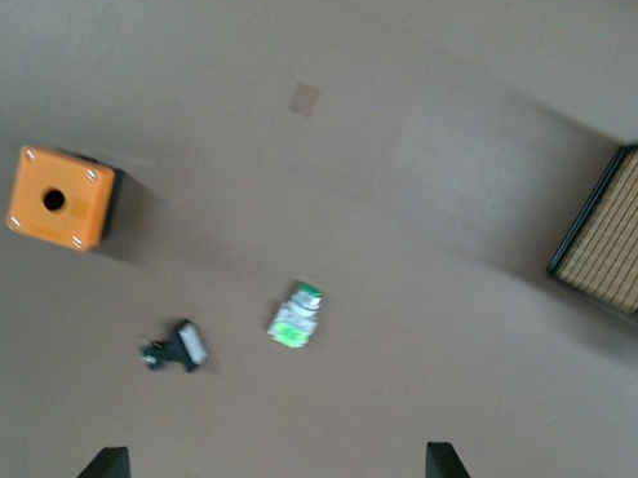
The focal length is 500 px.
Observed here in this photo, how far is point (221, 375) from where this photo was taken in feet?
1.816

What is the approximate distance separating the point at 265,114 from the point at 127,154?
146 mm

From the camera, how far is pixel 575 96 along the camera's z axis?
1.693ft

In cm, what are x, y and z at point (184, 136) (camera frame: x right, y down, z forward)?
(-13.5, -10.3, 50.6)

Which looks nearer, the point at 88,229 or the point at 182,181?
the point at 88,229

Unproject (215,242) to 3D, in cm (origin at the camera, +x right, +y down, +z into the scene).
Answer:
(-10.9, 0.4, 52.7)

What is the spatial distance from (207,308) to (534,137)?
1.269ft

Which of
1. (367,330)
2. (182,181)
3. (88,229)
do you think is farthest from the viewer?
(367,330)

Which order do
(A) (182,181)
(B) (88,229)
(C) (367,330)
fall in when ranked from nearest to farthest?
1. (B) (88,229)
2. (A) (182,181)
3. (C) (367,330)

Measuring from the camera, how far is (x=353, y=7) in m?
0.493

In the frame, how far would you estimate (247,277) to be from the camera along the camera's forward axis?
1.754 ft

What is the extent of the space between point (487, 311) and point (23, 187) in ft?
1.586

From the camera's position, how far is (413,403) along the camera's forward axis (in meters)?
0.568

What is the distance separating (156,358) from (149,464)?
14.2cm

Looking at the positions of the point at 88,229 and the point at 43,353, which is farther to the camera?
the point at 43,353

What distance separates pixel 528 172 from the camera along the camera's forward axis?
52.8cm

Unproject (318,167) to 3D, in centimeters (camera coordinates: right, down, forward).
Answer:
(-0.1, -7.3, 51.7)

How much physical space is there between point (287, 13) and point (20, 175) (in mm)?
291

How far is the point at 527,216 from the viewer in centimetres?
53.6

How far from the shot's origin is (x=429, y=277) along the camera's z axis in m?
0.543

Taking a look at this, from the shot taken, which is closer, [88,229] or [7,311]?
[88,229]

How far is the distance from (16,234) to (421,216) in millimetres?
426

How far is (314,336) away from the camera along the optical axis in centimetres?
55.0
